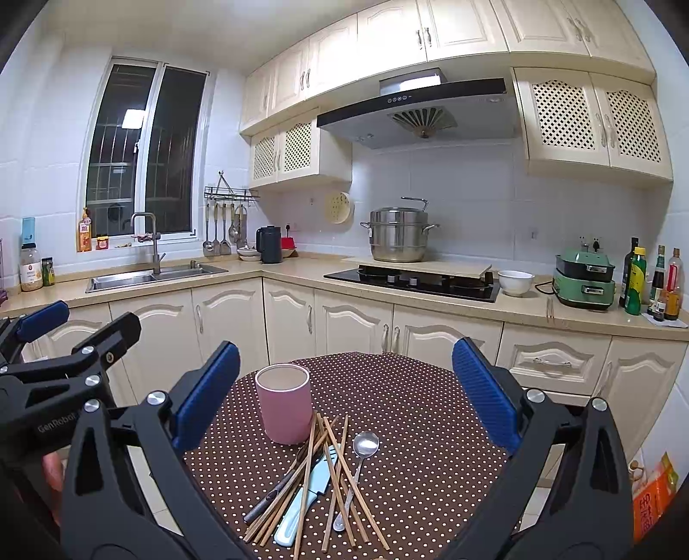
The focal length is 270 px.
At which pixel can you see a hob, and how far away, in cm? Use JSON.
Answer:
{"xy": [414, 280], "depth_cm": 99.6}

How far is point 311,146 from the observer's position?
1439 millimetres

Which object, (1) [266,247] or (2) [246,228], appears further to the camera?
(2) [246,228]

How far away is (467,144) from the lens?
1.19 metres

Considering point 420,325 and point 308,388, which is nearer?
point 308,388

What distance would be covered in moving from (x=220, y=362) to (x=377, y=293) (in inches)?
35.29

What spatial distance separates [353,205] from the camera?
1.69m

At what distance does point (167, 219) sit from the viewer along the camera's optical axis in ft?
4.89

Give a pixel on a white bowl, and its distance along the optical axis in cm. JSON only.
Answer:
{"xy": [516, 282], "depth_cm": 81.5}

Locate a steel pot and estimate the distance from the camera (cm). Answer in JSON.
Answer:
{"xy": [398, 235], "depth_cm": 113.6}

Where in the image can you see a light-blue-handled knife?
[289,526]

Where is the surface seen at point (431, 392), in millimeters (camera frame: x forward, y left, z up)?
(470, -170, -251)

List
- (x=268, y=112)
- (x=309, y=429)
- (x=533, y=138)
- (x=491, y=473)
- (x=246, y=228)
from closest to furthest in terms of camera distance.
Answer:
(x=491, y=473) < (x=309, y=429) < (x=533, y=138) < (x=268, y=112) < (x=246, y=228)

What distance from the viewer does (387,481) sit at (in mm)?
261

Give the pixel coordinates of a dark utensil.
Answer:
(271,496)

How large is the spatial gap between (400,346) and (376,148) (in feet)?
3.83

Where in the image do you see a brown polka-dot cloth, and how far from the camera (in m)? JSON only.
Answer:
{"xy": [414, 396], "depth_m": 0.458}

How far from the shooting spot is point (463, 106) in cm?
83.0

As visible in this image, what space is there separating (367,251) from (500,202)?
856 millimetres

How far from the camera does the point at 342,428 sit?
0.38 m

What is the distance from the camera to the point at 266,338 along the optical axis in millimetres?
1473

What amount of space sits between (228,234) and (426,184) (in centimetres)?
137.8

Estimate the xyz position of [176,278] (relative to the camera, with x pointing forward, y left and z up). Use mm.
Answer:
(1121, 838, -58)
